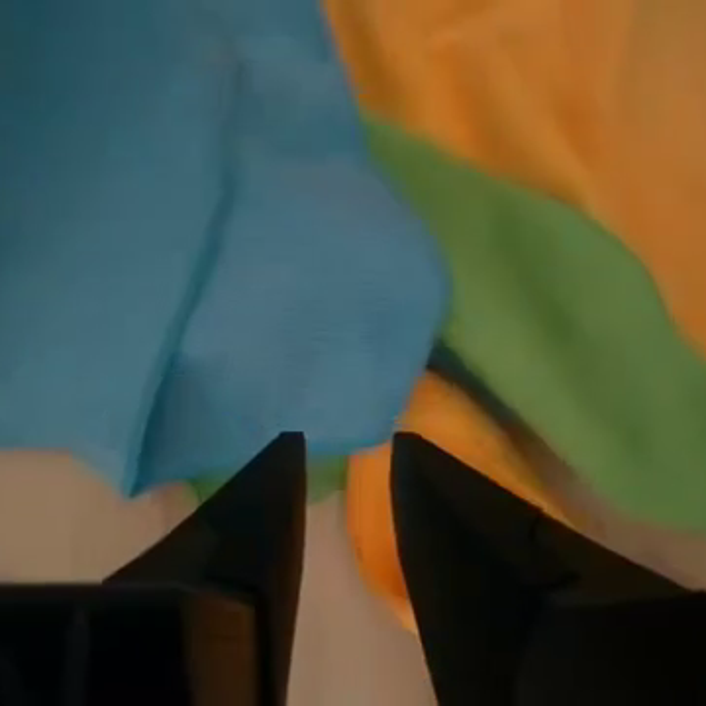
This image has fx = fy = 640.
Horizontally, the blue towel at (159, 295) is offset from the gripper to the left.
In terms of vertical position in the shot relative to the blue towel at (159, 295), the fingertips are further down.
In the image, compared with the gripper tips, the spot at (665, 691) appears lower.
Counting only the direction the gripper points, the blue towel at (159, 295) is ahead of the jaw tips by 161 mm.
